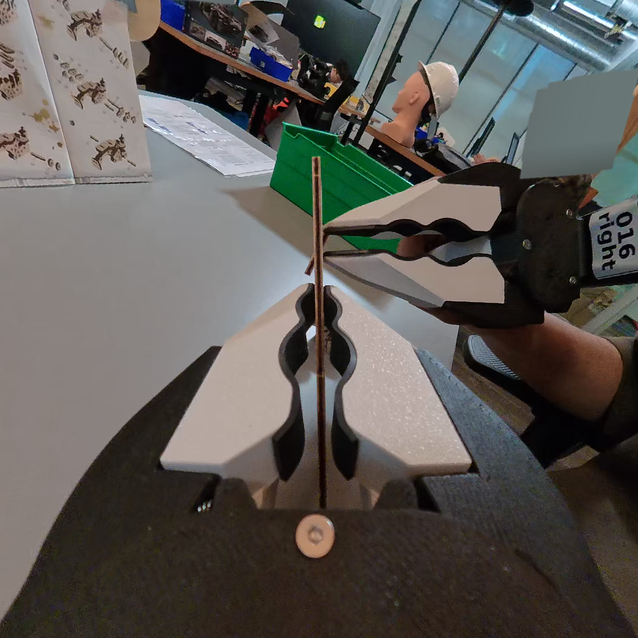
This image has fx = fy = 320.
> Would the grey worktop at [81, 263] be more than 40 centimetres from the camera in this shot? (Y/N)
N
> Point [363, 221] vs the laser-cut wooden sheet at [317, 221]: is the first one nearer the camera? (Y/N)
N
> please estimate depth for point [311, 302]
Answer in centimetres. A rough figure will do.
About 12 centimetres
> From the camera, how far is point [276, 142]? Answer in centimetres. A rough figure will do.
About 314 centimetres
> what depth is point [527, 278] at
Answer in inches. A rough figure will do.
About 7 inches
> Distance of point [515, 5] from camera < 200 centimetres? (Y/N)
N
